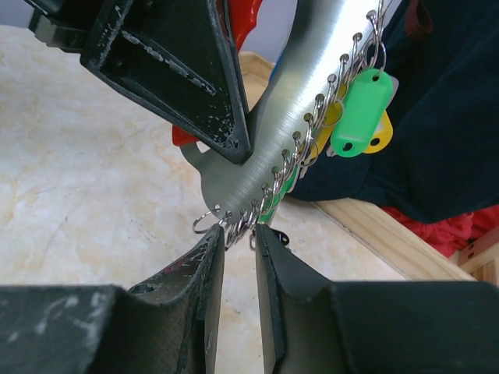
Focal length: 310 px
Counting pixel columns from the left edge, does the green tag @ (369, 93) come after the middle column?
Yes.

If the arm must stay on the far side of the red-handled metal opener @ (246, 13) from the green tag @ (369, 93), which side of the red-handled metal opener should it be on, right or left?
Left.

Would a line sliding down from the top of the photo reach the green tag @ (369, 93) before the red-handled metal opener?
No.

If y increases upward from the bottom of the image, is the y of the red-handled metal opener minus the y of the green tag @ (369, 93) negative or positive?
Positive.

